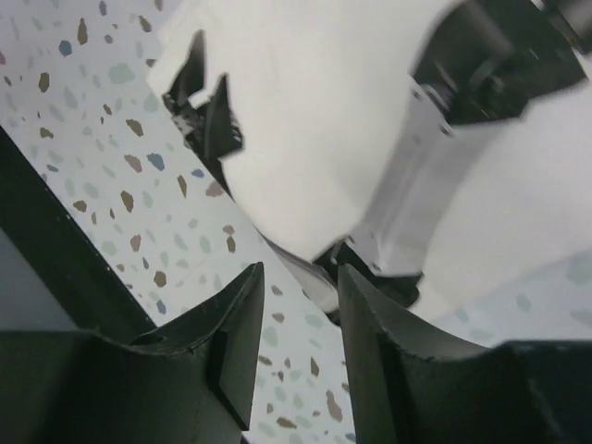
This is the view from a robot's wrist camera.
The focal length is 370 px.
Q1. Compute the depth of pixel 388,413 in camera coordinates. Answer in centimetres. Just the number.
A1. 6.5

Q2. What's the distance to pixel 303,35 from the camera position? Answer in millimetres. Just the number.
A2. 210

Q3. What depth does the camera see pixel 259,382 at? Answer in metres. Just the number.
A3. 0.330

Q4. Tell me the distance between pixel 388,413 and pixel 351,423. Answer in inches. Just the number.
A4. 10.6

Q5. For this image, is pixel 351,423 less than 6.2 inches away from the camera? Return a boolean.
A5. false

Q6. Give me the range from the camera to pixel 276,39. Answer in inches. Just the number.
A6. 8.4

